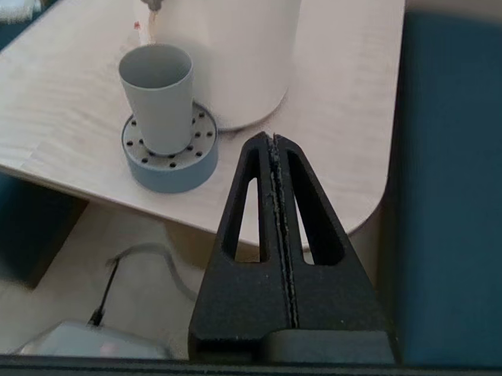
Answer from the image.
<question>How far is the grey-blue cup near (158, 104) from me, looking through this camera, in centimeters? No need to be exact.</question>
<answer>Around 39 centimeters.</answer>
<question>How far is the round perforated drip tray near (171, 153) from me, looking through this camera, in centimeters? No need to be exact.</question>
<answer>Around 46 centimeters.</answer>
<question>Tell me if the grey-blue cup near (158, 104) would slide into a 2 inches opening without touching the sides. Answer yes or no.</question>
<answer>No.</answer>
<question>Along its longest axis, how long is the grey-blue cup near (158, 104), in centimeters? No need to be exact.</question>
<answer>Around 13 centimeters.</answer>
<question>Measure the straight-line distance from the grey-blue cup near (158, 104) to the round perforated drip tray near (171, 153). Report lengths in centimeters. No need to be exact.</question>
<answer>Around 9 centimeters.</answer>
